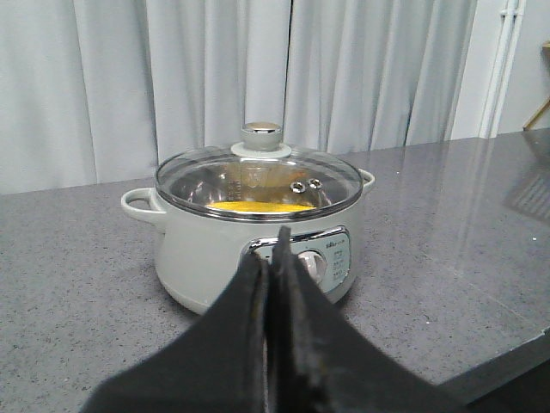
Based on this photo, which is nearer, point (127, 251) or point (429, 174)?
point (127, 251)

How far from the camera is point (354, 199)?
441 millimetres

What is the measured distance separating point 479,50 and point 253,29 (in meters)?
0.669

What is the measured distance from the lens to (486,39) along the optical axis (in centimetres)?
114.0

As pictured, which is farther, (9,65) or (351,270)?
(9,65)

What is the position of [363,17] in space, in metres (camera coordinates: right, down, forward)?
(0.195, -0.376, 0.939)

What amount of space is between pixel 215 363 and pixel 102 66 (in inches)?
30.68

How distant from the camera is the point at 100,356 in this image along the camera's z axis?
0.407 meters

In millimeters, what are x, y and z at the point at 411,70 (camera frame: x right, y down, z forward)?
(343, -294, 1072)

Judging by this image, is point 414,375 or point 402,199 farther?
point 402,199

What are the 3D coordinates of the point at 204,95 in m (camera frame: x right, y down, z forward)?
(-0.143, -0.187, 0.853)

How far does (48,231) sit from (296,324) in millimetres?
649

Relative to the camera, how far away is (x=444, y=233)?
0.657m

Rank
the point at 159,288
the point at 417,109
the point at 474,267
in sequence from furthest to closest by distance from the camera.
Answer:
the point at 417,109, the point at 474,267, the point at 159,288

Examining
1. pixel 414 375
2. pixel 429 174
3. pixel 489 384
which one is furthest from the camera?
pixel 429 174

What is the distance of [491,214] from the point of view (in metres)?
0.725

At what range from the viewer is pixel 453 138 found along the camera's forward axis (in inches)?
48.80

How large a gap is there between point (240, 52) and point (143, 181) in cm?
32.8

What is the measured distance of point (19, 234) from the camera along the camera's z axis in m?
0.626

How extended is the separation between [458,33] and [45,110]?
97.7 centimetres

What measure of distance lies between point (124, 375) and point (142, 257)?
54.4 cm

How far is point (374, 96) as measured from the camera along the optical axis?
3.455 feet

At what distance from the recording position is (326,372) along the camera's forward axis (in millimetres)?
63
